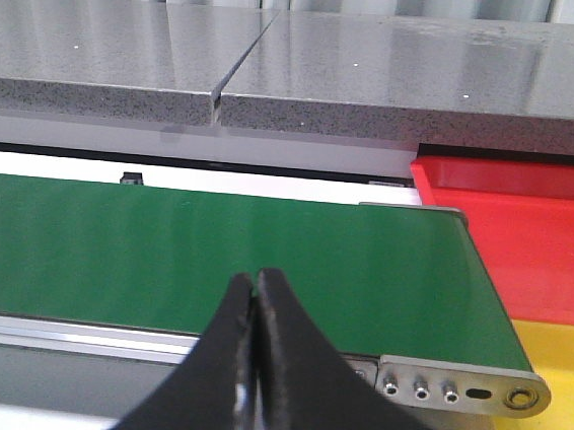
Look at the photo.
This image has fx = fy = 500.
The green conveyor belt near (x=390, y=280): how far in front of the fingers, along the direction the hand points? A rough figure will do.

16 centimeters.

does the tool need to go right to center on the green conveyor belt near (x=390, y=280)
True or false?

True.

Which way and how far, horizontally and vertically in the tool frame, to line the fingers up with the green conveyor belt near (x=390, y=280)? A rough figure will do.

Right: 8 centimeters, then down: 9 centimeters.

